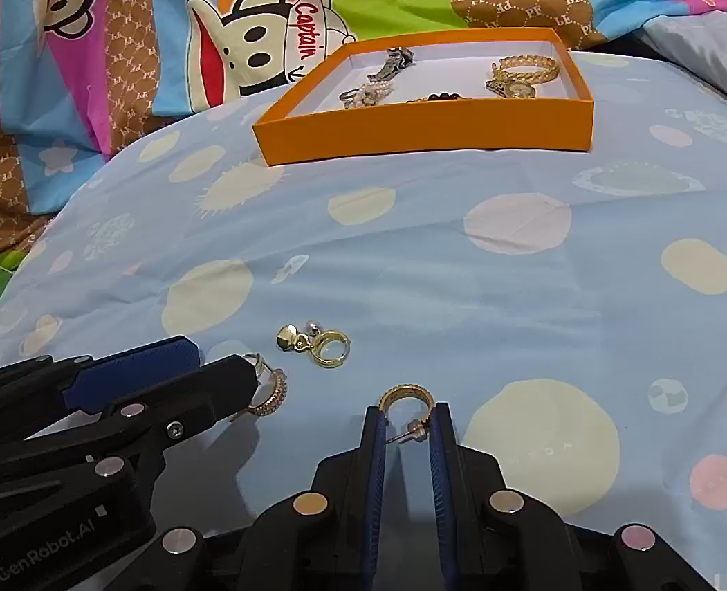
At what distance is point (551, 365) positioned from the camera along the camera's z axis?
0.130 m

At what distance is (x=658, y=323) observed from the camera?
12.7cm

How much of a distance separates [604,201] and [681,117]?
0.459ft

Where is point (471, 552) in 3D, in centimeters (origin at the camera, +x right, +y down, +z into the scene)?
(1.8, 4.6, 6.5)

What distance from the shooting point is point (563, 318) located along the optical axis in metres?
0.140

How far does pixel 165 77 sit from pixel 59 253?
1.012 feet

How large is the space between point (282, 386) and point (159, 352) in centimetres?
5.1

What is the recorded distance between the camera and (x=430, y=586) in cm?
9.4

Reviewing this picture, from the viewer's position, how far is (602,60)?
0.315 meters

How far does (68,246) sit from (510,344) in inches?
13.86

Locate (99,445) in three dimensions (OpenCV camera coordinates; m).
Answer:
(-0.064, 0.034, 0.083)

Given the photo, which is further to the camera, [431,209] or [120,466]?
[431,209]

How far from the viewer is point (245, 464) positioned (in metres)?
0.134

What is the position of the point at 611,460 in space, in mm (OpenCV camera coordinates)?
(71, 47, 102)

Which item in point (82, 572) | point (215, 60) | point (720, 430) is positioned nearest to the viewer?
point (82, 572)

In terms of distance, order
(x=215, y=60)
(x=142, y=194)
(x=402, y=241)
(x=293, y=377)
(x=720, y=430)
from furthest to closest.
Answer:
(x=215, y=60), (x=142, y=194), (x=402, y=241), (x=293, y=377), (x=720, y=430)

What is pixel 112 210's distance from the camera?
31.8cm

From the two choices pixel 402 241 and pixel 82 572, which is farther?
pixel 402 241

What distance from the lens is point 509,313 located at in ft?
0.486

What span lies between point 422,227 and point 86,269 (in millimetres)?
240

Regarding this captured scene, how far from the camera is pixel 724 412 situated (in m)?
0.097

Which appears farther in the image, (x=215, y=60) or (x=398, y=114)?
(x=215, y=60)
